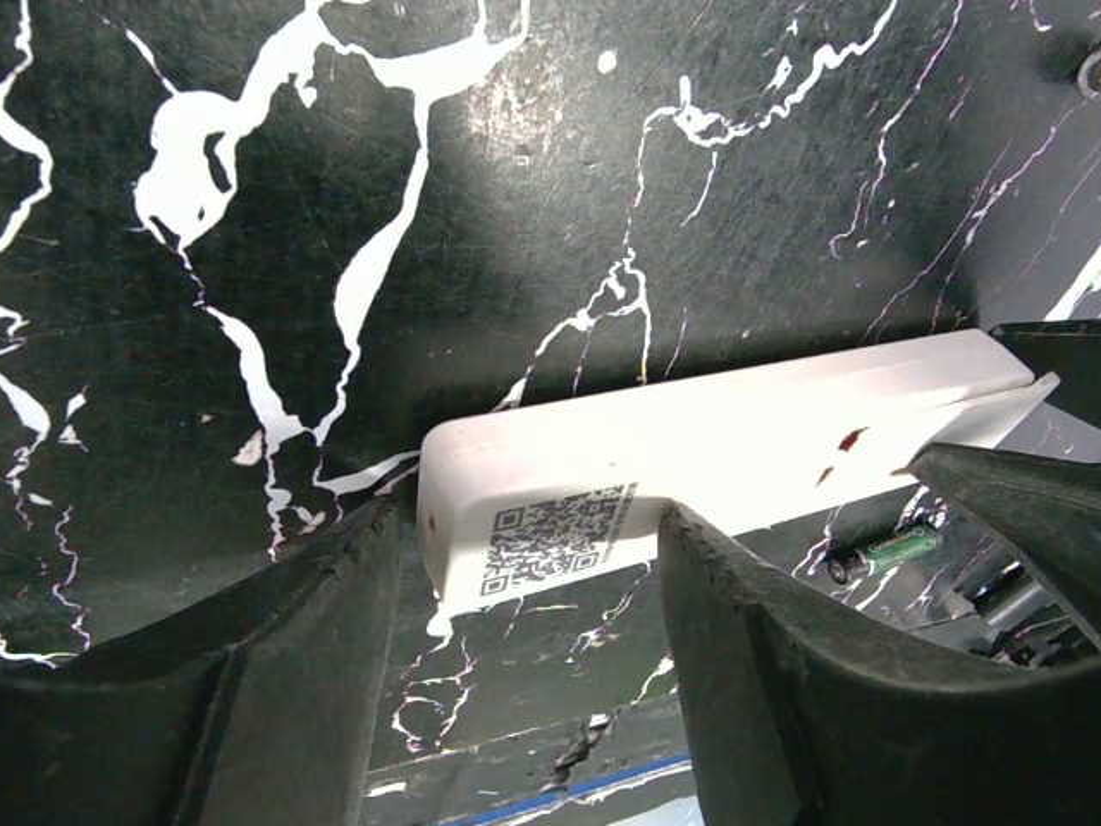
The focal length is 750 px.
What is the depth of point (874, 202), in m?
0.146
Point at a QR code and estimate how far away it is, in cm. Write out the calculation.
Pixel: (553, 537)
Opposite edges: (488, 555), (623, 521)
Size in the image = √((623 - 488)² + (555 - 521)²) = 139 px
Actual size ≈ 2.8 cm
Distance = focal length · actual size / size in the image = 750 · 2.8 / 139 = 15.1 cm
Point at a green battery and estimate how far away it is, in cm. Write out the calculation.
Pixel: (871, 560)
Opposite edges: (829, 573), (940, 536)
Size in the image = √((940 - 829)² + (573 - 536)²) = 117 px
Actual size ≈ 4.1 cm
Distance = focal length · actual size / size in the image = 750 · 4.1 / 117 = 26.3 cm
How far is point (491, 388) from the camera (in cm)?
13.8
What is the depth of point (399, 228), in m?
0.109
